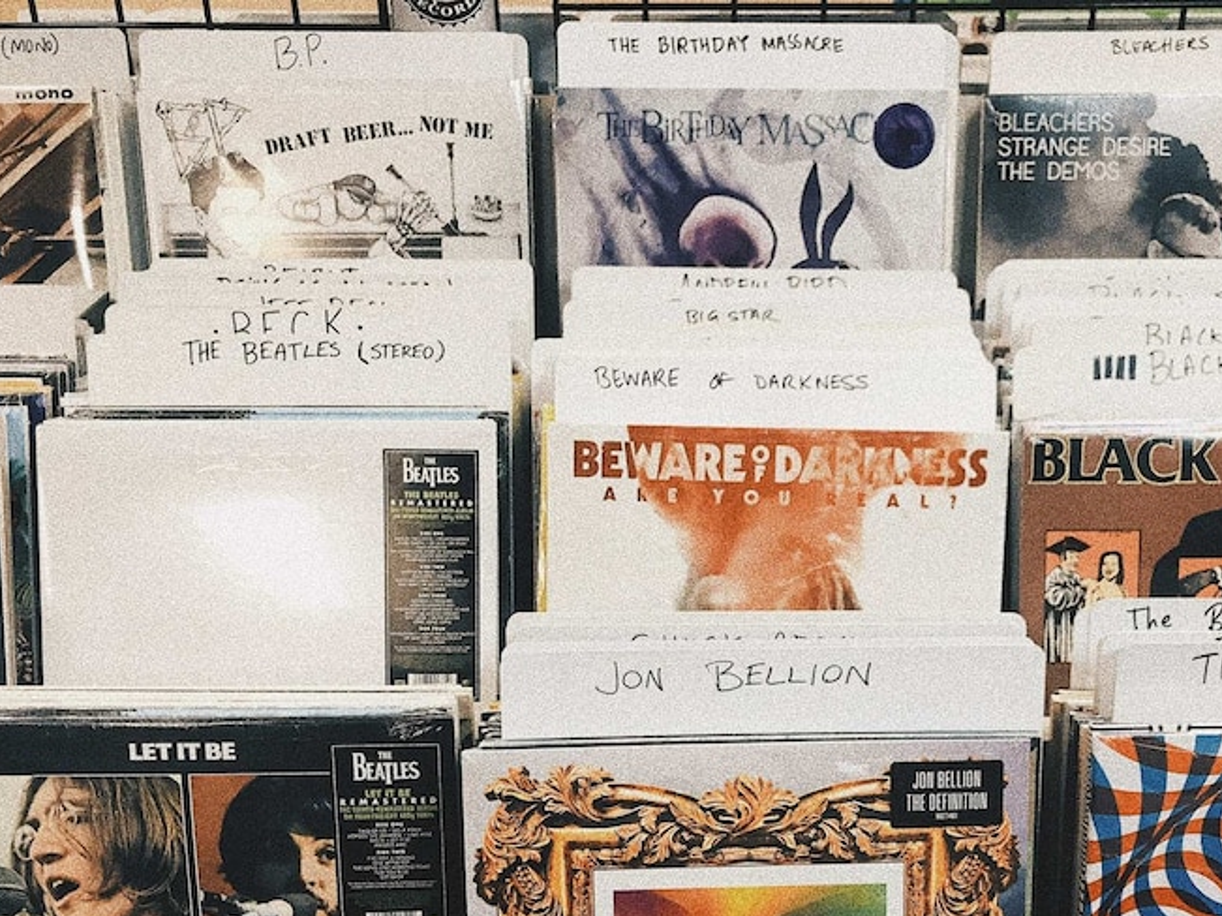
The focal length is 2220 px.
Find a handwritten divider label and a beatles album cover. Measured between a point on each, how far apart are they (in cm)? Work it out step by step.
Handwritten divider label: at (770, 687), depth: about 132.5 cm
Beatles album cover: at (271, 550), depth: about 147.9 cm
Gap across the image: about 33.8 cm
Depth gap = 147.9 - 132.5 = 15.4 cm
Total distance = sqrt(gap across the image^2 + depth gap^2) = sqrt(33.8^2 + 15.4^2) = 37.1 cm
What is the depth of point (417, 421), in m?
1.479
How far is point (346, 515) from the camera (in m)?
1.478
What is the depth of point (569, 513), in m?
1.464
